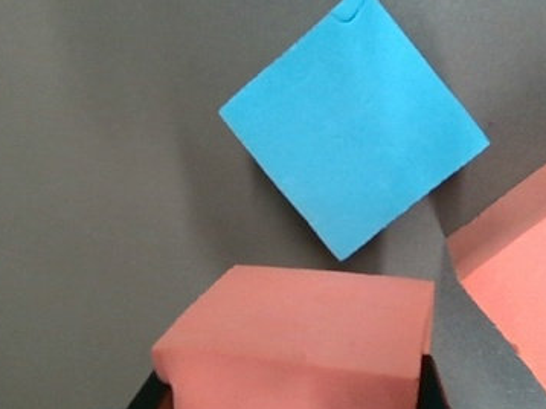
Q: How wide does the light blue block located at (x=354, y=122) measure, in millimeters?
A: 58
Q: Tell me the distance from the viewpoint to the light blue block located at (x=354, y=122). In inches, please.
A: 7.0
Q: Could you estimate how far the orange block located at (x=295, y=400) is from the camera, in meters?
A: 0.127
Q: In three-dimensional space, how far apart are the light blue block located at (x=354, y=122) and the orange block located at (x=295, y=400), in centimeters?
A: 8.4
